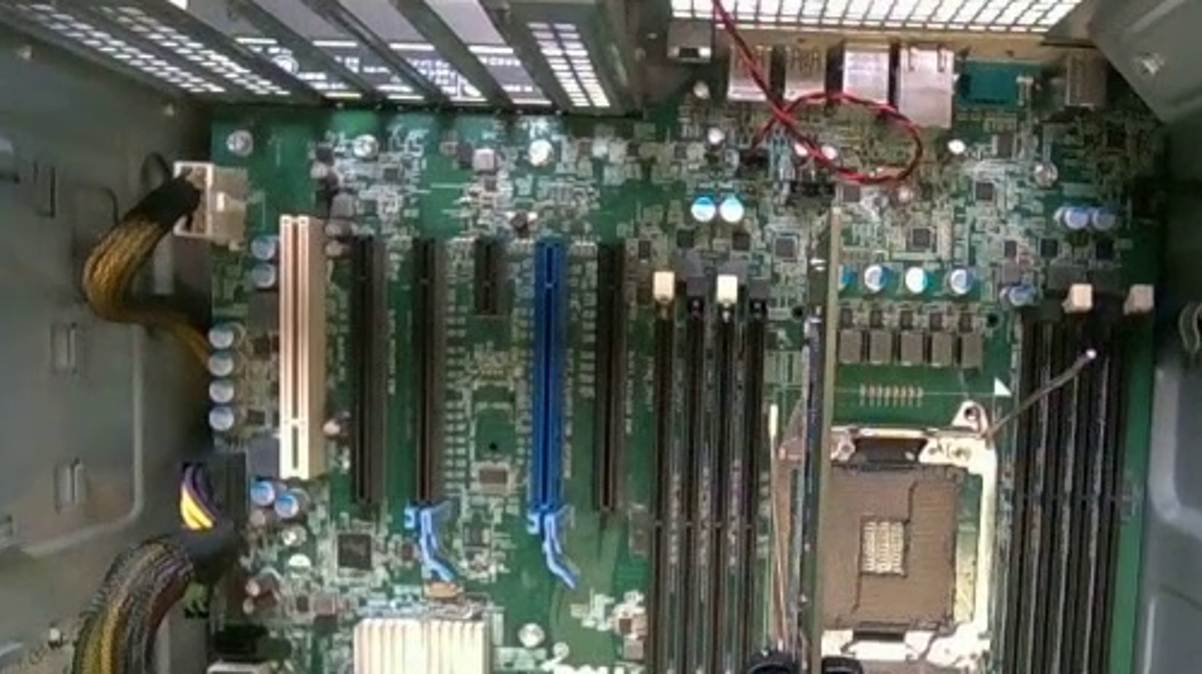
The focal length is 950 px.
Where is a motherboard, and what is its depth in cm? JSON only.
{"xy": [523, 376], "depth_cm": 32.4}
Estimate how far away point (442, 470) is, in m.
0.326
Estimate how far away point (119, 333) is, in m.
0.284
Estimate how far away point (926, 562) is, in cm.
33.0
